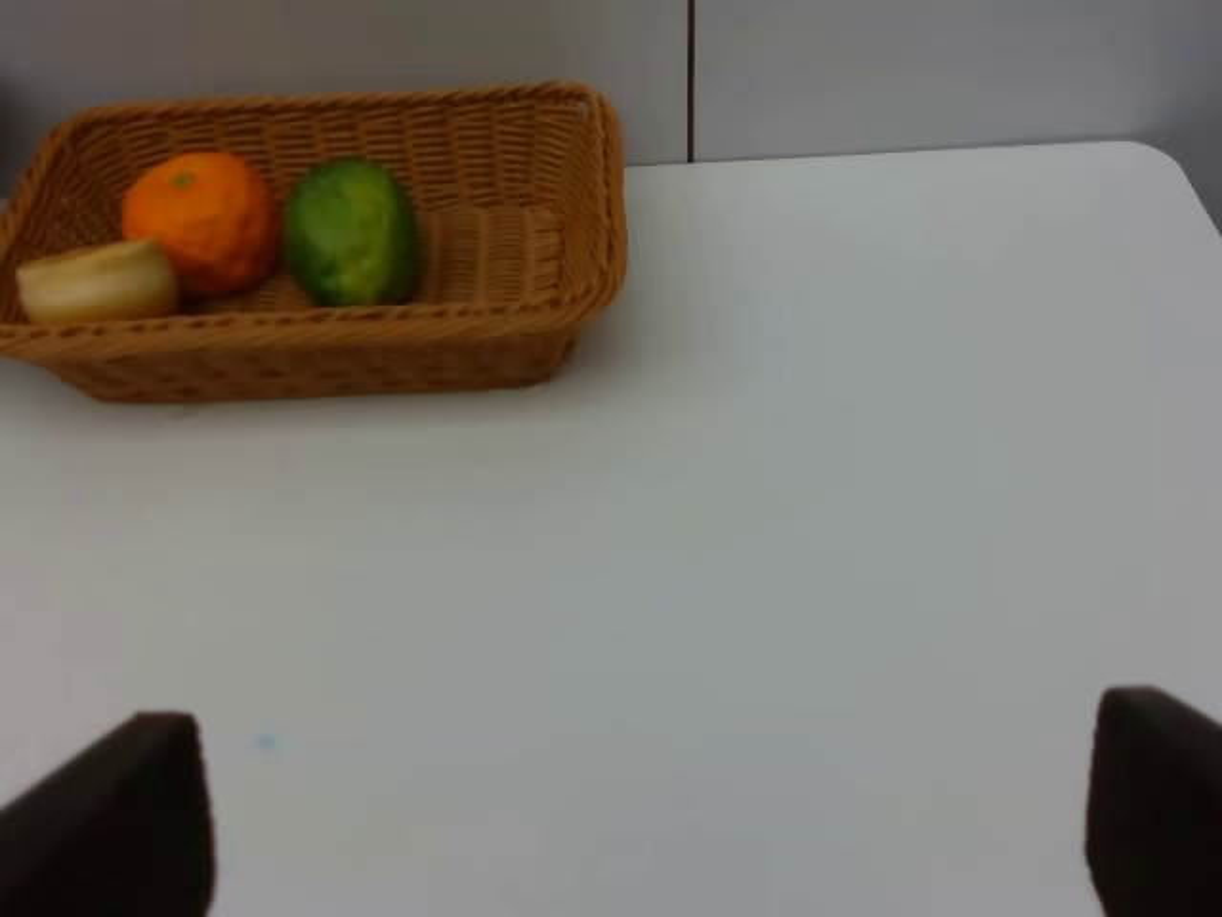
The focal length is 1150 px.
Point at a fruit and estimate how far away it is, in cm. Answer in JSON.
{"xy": [205, 205], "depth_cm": 53.7}
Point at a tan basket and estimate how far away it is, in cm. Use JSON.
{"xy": [510, 170], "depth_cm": 61.2}
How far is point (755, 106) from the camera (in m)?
0.627
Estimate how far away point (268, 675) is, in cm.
43.4
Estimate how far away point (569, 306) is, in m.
0.482
